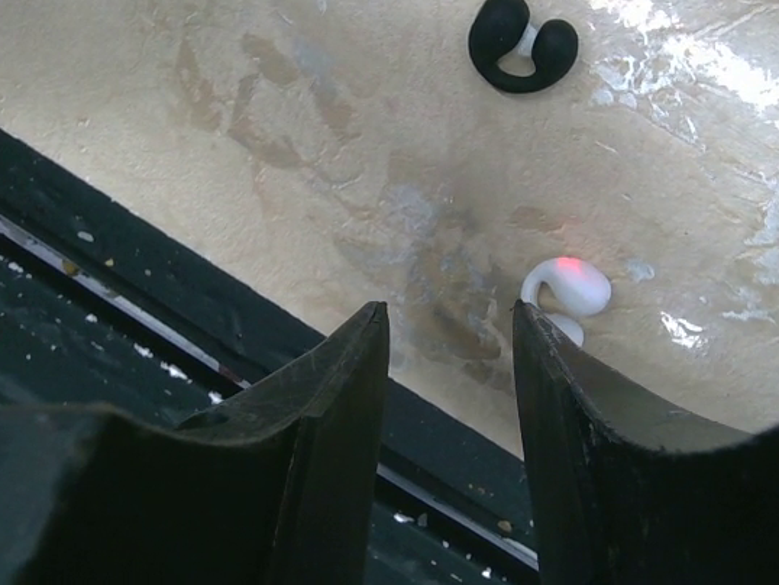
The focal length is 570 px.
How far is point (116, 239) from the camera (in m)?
0.191
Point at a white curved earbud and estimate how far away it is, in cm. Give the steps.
Location: (568, 287)
Opposite edges: (537, 267), (594, 313)
Apparent span = sqrt((594 - 537)**2 + (313 - 267)**2) = 73 px
Actual span ~ 2.0 cm
Distance = focal length * actual span / apparent span = 570 * 2.0 / 73 = 15.6 cm
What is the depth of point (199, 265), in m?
0.185
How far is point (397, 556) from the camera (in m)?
0.195
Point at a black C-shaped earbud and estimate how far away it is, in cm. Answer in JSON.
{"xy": [516, 35], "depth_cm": 13.9}
